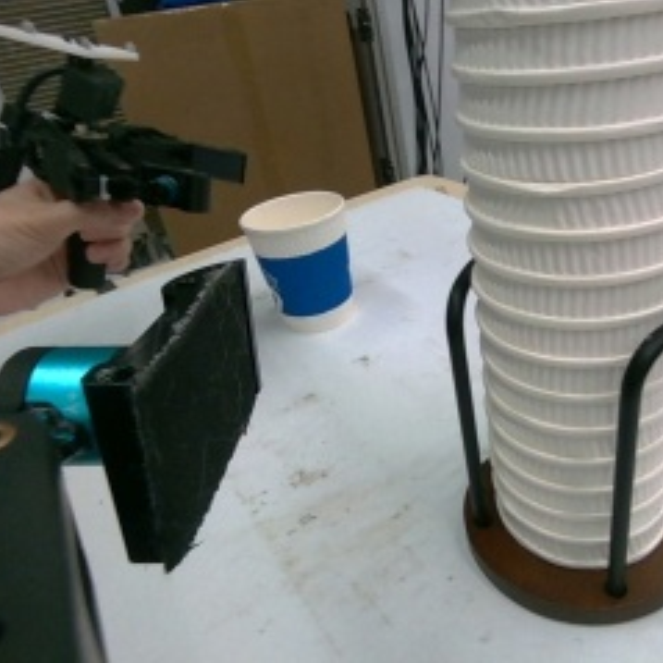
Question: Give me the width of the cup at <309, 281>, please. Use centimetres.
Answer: Roughly 6.4 cm.

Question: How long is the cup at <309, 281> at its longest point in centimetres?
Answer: Roughly 11.6 cm.

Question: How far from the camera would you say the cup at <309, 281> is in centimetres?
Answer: That's 44.8 cm.

